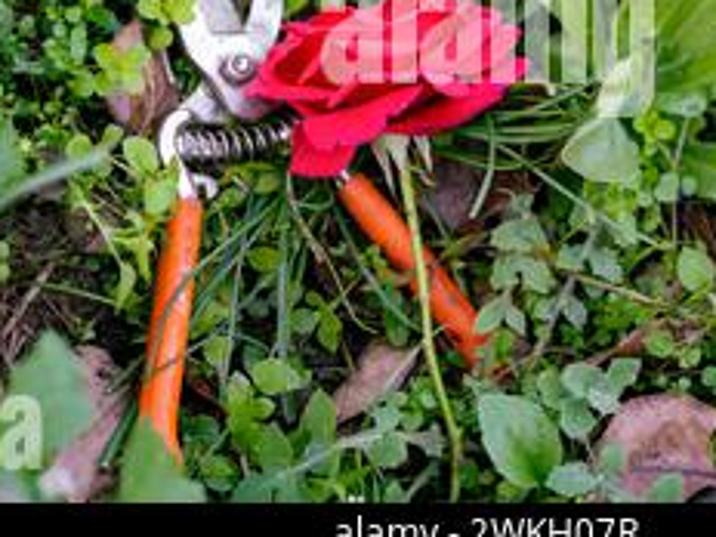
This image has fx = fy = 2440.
Operator: Depth to the red rose near (x=387, y=72), please. Roughly is fine. Reply in plain English.
Robot: That's 885 millimeters.
Operator: camera to the metal coil spring near (x=229, y=143) distance pls
Roughly is fine. Reply in plain English.
Robot: Roughly 920 millimeters.
Operator: i need the depth for the orange handle near (x=171, y=322)
Roughly is fine. Reply in plain English.
Robot: It's about 894 millimeters away.
Operator: How far does the pruning shears lie from the point of view of this shot? Roughly is fine. Reply in plain English.
Robot: Somewhere near 920 millimeters.
Operator: is the spot at pixel (x=331, y=140) closer than 2000 millimeters to the camera
Reply YES or NO.
Robot: YES
